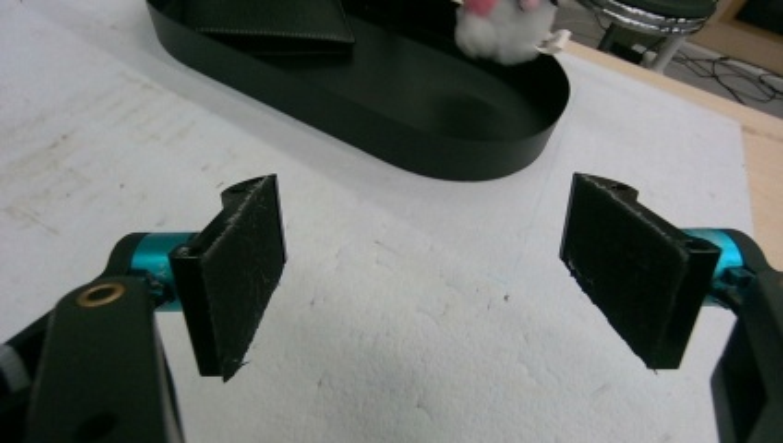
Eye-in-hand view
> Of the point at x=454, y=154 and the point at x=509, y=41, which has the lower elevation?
the point at x=454, y=154
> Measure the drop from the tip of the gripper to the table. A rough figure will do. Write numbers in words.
sixty-seven millimetres
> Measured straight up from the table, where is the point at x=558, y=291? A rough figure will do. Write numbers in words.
zero millimetres
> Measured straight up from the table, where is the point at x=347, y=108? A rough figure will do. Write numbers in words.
twenty-four millimetres
